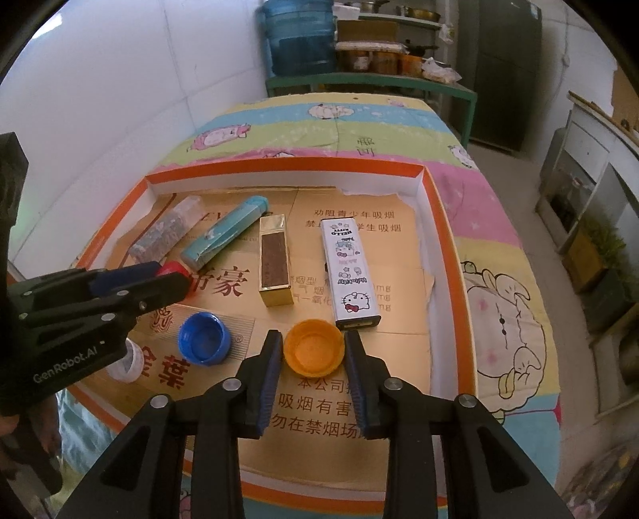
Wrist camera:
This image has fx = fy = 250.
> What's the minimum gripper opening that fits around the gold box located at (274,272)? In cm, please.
Around 1.8 cm, I'd say.
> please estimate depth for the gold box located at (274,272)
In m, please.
0.135 m.
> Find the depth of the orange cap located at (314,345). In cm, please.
Estimated at 11.8 cm.
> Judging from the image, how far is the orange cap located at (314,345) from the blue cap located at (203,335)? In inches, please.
Just about 2.6 in.
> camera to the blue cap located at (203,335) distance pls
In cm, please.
I'd estimate 12.9 cm.
